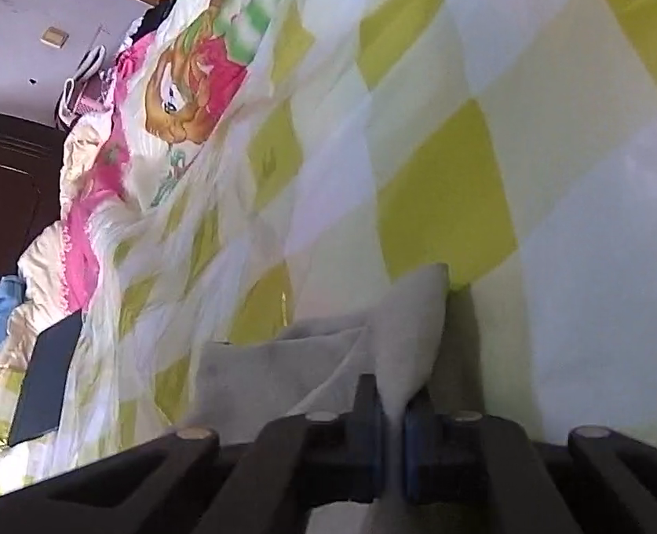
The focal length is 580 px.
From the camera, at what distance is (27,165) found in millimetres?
1456

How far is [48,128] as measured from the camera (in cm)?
154.7

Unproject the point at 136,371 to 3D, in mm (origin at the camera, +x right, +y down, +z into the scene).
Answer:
(-142, 77, 411)

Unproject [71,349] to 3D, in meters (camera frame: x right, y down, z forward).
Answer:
(-0.428, 0.137, 0.899)

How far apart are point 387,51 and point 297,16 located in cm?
14.6

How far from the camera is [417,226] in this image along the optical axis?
0.621 ft

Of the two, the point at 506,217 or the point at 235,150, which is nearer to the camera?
the point at 506,217

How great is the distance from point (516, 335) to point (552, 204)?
3.3cm

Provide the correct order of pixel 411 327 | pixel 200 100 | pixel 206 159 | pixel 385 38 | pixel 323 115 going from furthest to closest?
pixel 200 100 > pixel 206 159 > pixel 323 115 > pixel 385 38 > pixel 411 327

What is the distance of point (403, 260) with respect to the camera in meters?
0.191

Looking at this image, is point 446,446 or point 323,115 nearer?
point 446,446

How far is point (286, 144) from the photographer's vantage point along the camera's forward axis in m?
0.306

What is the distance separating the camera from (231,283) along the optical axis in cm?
31.2

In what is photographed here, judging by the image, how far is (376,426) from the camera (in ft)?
0.335

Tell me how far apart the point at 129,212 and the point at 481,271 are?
2.349 feet

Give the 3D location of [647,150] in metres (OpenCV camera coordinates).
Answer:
(0.066, -0.024, 0.107)

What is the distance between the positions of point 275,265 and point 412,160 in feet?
0.315

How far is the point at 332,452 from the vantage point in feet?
0.308

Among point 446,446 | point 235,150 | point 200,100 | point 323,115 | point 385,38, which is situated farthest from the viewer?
point 200,100

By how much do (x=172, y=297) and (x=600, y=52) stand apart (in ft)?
1.151

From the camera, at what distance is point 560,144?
136 millimetres

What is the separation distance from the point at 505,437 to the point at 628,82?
3.41 inches

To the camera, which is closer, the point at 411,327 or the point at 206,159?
the point at 411,327
